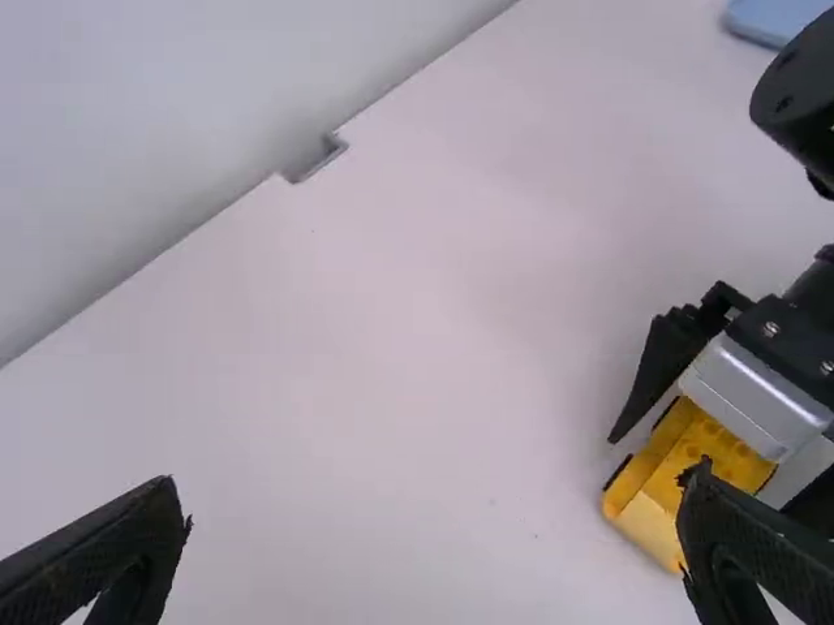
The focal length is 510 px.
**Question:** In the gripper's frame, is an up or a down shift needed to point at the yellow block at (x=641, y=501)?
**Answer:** It's down in the gripper's frame.

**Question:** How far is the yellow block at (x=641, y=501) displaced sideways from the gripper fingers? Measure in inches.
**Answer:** I'd say 4.3 in right.

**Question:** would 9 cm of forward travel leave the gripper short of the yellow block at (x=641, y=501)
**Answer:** Yes

